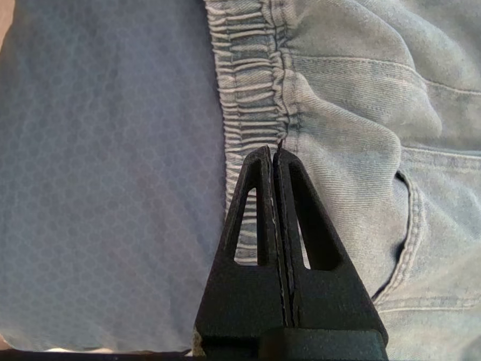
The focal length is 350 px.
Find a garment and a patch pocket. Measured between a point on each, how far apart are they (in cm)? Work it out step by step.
Garment: at (406, 71), depth ~ 22.9 cm
Patch pocket: at (459, 253), depth ~ 23.4 cm
Difference in the image plane ~ 12.7 cm
Depth difference = 23.4 - 22.9 = 0.5 cm
Total distance = sqrt(difference in the image plane**2 + depth difference**2) = sqrt(12.7**2 + 0.5**2) = 12.7 cm
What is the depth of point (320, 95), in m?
0.221
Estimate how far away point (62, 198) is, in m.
0.215
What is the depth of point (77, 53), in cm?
21.8
